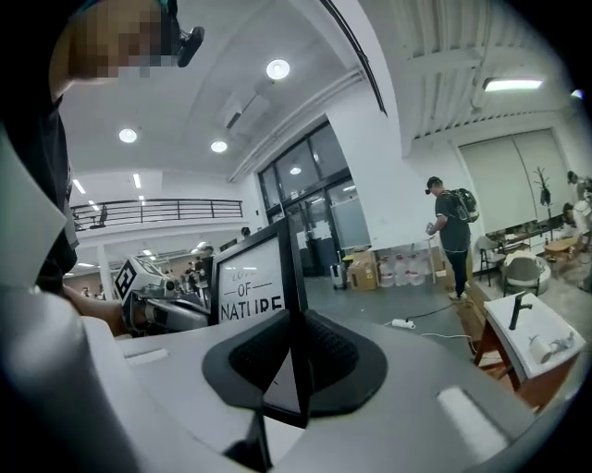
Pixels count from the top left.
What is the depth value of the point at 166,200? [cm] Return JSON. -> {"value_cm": 381.2}
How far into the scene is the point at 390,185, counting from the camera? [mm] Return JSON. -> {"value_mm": 2485}
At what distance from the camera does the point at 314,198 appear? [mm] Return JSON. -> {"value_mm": 4089}
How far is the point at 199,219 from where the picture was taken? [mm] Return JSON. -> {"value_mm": 4414}
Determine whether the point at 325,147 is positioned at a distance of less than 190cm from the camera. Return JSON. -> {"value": false}
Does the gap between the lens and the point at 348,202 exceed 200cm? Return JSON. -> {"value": true}
